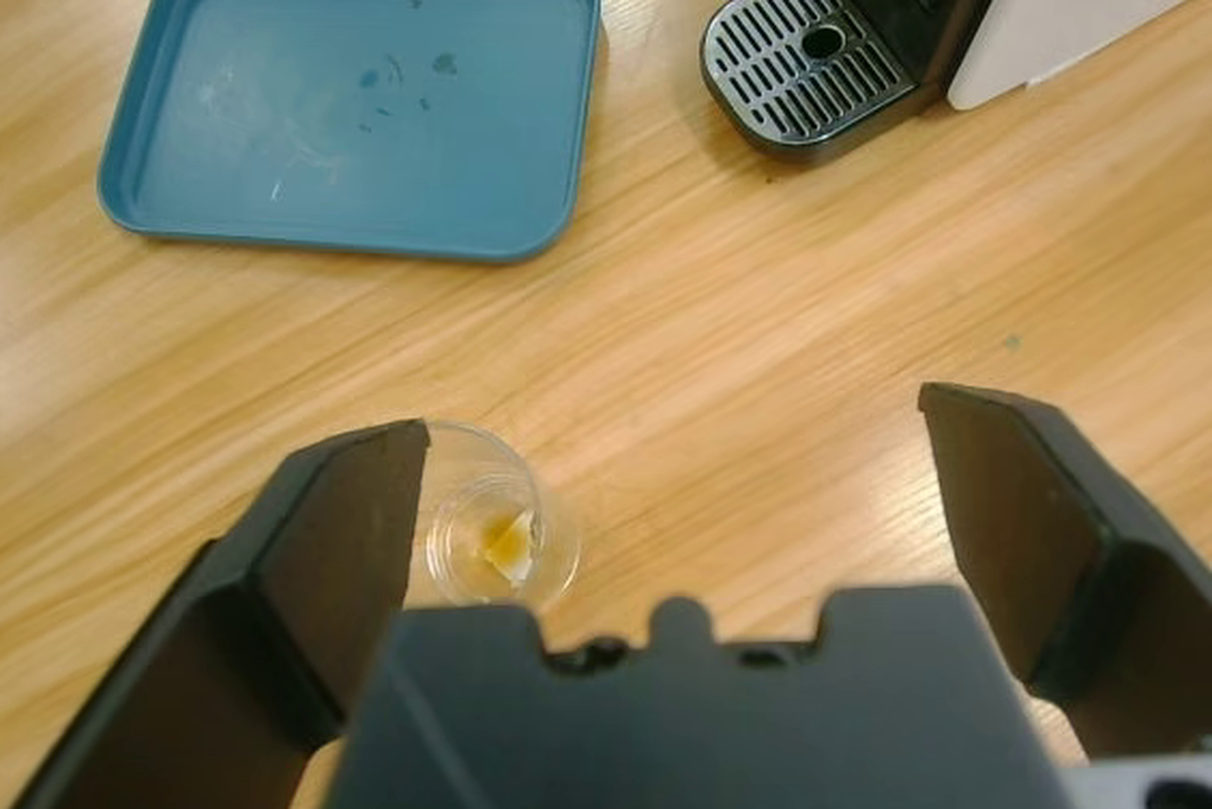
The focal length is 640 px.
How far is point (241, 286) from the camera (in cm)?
30.6
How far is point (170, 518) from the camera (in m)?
0.289
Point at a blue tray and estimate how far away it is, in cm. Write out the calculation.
Location: (331, 93)
Edge pixels: (129, 72), (586, 109)
Size in the image = √((586 − 129)² + (109 − 72)²) = 458 px
True size ≈ 24.1 cm
Depth = focal length × true size ÷ size in the image = 640 × 24.1 ÷ 458 = 33.7 cm
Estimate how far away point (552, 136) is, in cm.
31.1
